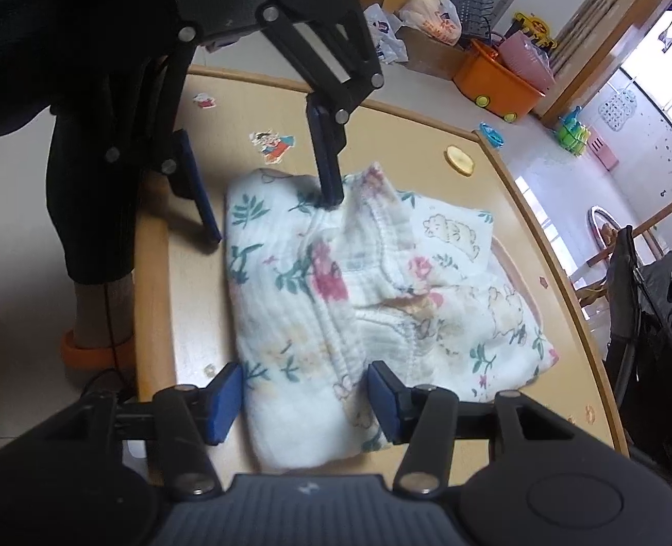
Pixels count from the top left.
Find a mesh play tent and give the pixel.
I don't see a mesh play tent.
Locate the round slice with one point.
(460, 160)
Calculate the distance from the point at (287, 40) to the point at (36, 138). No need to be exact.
~0.91 meters
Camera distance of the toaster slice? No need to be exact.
The camera can't see the toaster slice from here.
